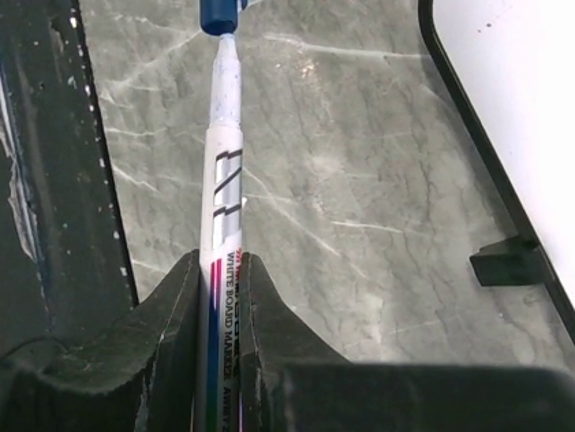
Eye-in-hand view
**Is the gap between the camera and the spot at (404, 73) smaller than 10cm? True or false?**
False.

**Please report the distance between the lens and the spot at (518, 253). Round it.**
Looking through the camera, the spot at (518, 253) is about 20cm away.

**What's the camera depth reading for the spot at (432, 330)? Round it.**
The spot at (432, 330) has a depth from the camera of 24cm.

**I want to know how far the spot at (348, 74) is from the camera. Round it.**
In camera coordinates, the spot at (348, 74) has a depth of 24cm.

